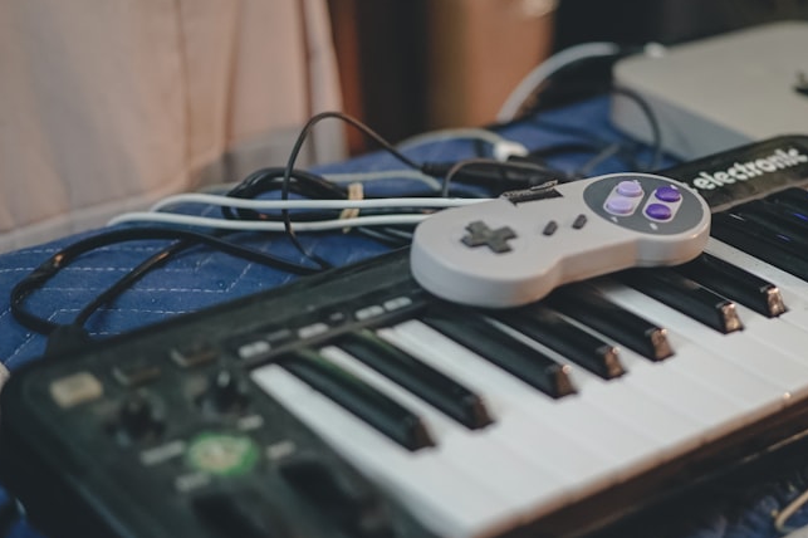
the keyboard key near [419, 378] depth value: 0.823m
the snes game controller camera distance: 0.894m
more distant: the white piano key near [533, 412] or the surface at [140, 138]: the surface at [140, 138]
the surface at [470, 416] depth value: 0.804m
